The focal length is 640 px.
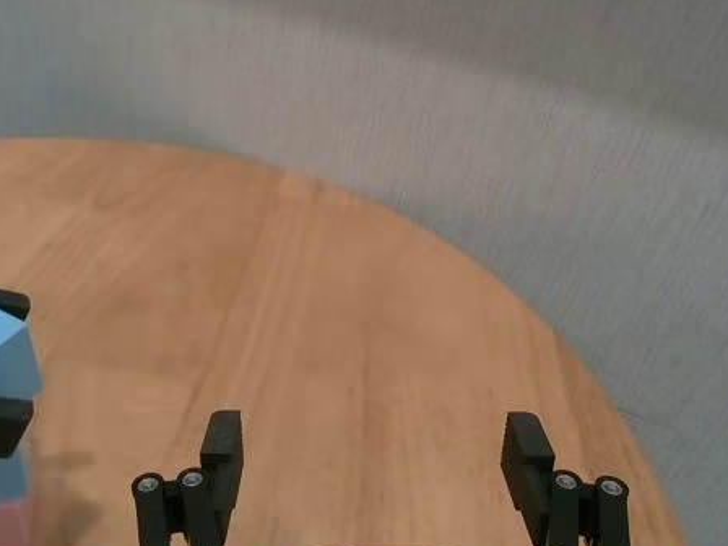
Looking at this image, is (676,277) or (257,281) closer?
(257,281)

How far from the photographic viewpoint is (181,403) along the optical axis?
0.304m

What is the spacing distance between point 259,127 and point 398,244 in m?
0.152

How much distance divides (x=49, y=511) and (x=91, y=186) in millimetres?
258

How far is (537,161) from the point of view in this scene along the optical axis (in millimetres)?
444

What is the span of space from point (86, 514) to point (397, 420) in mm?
146

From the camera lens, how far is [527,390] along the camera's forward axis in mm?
353

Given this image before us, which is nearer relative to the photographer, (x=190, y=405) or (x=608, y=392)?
(x=190, y=405)

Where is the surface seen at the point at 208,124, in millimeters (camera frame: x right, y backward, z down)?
(-127, -515, -121)

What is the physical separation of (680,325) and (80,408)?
401mm

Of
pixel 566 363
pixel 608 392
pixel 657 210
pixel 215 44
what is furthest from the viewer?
pixel 608 392

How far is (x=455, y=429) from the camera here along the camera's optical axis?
1.056 ft

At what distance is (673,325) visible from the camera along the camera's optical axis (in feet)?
1.552

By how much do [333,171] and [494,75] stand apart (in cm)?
14.3

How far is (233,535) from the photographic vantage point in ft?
0.839

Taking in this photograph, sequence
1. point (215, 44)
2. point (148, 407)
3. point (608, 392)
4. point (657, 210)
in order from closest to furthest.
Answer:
point (148, 407) → point (657, 210) → point (215, 44) → point (608, 392)

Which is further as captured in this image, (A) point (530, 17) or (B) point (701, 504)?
(B) point (701, 504)

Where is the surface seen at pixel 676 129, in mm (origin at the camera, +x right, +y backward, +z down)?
(194, -404, -89)

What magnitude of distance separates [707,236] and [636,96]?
107mm

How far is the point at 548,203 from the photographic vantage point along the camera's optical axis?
0.456m

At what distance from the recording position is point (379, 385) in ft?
1.108

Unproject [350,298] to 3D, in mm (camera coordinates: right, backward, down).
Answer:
(-9, -392, 15)

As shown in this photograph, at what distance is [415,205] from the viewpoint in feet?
1.612
